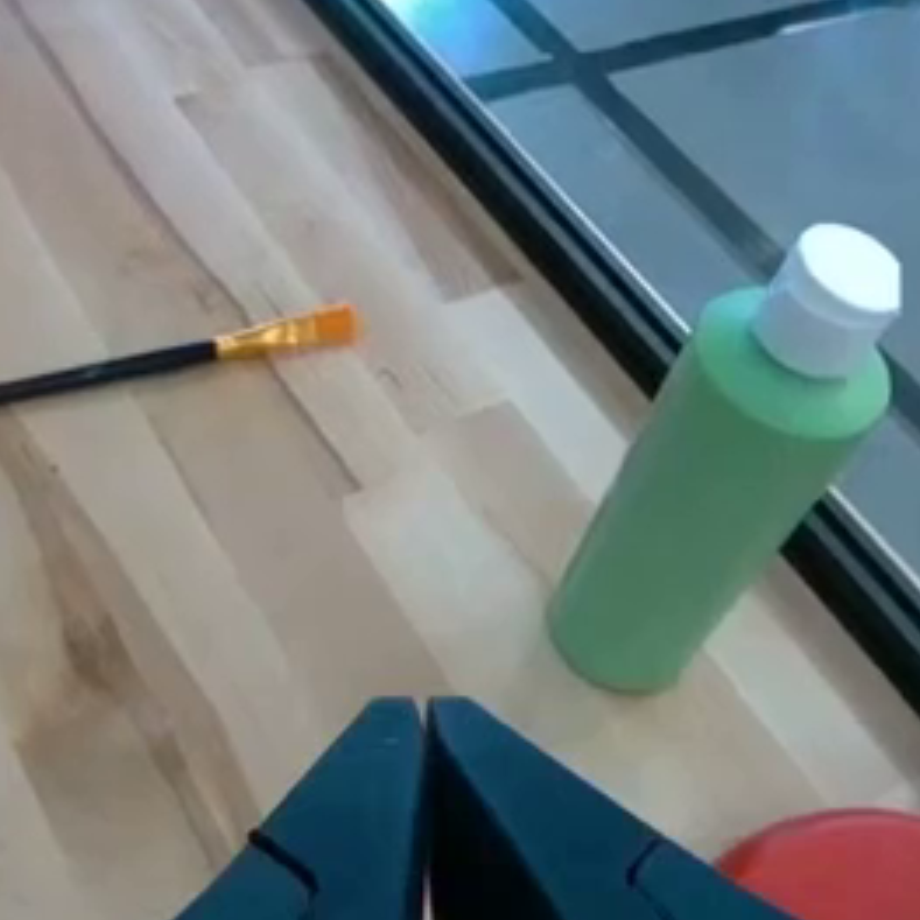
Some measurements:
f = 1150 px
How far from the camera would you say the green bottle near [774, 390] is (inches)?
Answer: 10.5 in
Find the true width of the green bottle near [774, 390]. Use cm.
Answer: 4.6 cm
